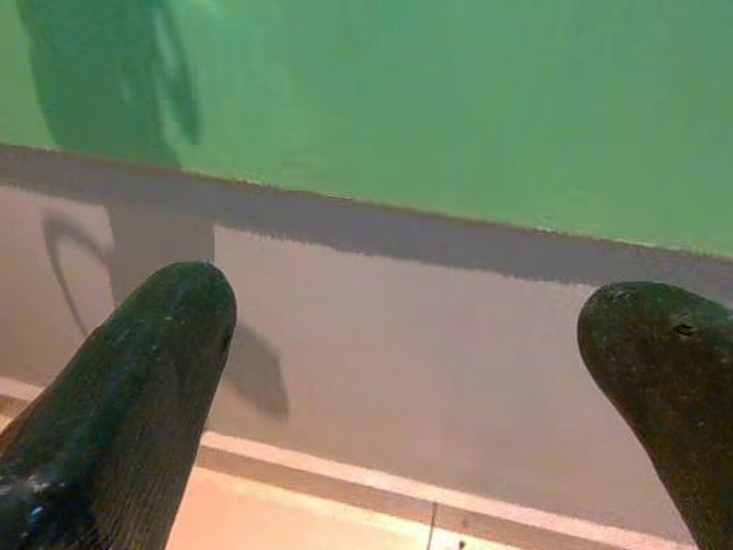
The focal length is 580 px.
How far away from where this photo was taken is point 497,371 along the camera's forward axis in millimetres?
448

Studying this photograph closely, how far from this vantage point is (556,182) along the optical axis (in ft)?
0.956

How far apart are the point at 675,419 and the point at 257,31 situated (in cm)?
26.2

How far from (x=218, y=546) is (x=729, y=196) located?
0.717m

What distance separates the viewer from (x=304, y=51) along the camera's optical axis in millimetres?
279

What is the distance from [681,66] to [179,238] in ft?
1.149

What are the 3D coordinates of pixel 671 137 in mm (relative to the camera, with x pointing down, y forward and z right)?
(-63, 256, 139)

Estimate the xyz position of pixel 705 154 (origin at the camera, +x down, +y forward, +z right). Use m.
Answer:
(-0.055, 0.258, 0.155)

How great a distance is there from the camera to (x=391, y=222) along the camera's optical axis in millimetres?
358

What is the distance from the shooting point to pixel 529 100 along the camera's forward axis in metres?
0.262

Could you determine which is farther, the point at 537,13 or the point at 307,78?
the point at 307,78

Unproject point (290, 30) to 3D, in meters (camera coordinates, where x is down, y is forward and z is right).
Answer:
(-0.118, 0.273, -0.037)

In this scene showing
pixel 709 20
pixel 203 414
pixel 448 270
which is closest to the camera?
pixel 203 414

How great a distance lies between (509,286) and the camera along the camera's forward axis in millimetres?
370

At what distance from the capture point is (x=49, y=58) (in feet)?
1.087

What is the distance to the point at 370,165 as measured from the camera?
1.048 ft

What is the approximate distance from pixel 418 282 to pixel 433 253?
0.033 m

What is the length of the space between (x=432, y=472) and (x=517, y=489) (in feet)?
0.310

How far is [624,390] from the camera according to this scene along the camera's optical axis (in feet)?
0.294

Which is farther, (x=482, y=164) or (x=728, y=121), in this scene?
(x=482, y=164)

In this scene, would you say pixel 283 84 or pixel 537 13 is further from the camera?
pixel 283 84

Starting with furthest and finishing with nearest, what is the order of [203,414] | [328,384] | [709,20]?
[328,384] > [709,20] > [203,414]

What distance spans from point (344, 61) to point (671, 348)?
0.234 metres
